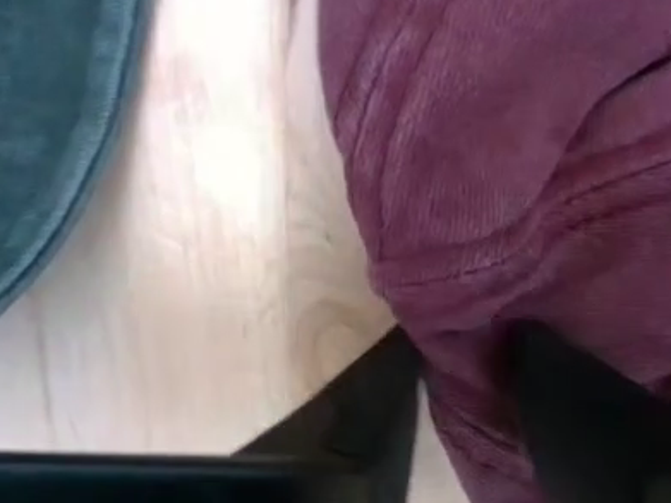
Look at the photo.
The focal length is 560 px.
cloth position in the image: [465, 423]
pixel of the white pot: No white pot in view
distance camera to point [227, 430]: 4.7 in
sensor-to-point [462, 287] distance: 4.1 in
